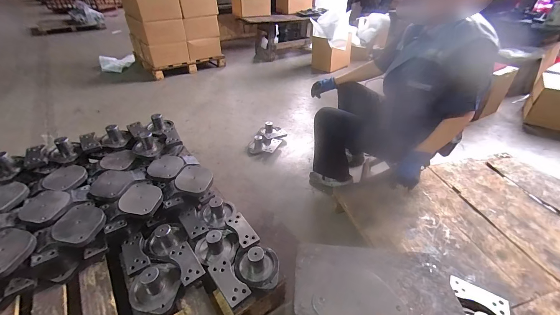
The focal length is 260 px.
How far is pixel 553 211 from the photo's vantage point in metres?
1.088

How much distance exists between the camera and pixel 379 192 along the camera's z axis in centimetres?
109.7

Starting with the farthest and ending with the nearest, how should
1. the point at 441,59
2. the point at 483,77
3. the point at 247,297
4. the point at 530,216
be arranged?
the point at 530,216 → the point at 441,59 → the point at 483,77 → the point at 247,297

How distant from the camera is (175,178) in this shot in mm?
987

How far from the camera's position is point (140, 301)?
0.741m

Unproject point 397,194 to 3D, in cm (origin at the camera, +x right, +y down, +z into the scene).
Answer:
(50.5, 16.1, 110.6)

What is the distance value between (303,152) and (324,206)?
0.515m

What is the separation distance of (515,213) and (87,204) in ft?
5.458

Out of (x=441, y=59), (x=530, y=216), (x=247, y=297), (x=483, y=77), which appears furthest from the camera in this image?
(x=530, y=216)

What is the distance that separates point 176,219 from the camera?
0.945 meters

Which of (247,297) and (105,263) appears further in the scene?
(105,263)

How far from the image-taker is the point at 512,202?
1115mm

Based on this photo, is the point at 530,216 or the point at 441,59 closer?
the point at 441,59

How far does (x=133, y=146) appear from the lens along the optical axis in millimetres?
1164

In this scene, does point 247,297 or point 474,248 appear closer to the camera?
point 247,297

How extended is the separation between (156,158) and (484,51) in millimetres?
1243

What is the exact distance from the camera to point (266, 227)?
1117 mm

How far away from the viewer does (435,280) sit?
617mm

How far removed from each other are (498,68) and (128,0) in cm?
297.9

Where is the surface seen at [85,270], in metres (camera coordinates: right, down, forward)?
(-0.623, 0.361, 0.822)

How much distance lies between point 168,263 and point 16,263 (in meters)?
0.418

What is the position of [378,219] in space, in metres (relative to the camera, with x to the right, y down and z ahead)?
(0.393, 0.248, 1.019)

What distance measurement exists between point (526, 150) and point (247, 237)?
192.3 centimetres
